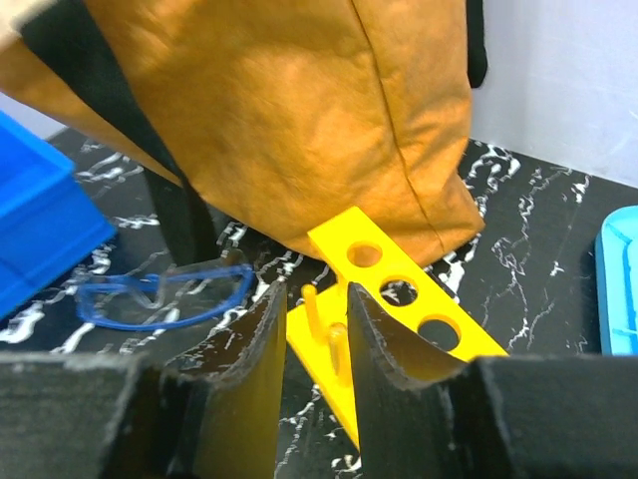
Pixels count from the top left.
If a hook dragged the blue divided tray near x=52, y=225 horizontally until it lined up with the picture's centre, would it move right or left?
right
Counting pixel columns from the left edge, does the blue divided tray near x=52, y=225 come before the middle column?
yes
